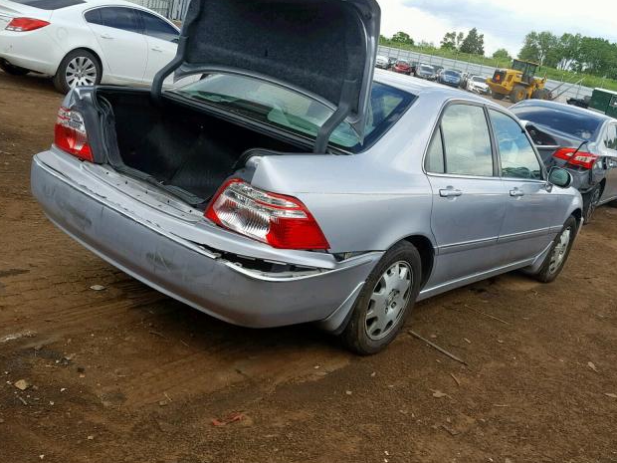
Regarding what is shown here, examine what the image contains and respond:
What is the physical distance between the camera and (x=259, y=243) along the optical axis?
3.24 meters

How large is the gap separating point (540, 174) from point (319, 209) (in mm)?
2990

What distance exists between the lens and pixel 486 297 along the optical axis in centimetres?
585

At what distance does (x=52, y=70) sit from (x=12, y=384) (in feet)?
28.7

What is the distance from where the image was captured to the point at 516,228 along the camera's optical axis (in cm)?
529

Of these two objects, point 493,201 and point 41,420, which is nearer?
point 41,420

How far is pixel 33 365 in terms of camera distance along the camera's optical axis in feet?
10.8

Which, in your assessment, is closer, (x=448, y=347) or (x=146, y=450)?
(x=146, y=450)

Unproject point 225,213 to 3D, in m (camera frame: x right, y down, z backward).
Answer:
(-0.38, -0.08, -3.32)

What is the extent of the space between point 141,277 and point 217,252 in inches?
21.5

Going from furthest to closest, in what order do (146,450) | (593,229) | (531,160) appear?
(593,229)
(531,160)
(146,450)

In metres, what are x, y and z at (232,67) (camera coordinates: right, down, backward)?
(-0.46, -0.99, -4.33)

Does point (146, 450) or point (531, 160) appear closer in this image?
point (146, 450)

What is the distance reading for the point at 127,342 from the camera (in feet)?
12.1

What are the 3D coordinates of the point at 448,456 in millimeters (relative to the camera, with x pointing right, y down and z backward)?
(636, 1023, -3276)

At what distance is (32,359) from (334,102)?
1.98 metres

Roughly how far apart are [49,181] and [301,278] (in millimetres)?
1587

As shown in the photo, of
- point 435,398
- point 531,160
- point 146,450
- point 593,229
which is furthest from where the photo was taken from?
point 593,229

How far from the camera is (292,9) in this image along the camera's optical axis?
3.96 metres

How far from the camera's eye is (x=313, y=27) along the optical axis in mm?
3910

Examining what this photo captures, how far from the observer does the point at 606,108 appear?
3208cm

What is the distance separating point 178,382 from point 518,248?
3127mm

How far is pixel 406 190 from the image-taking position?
387cm
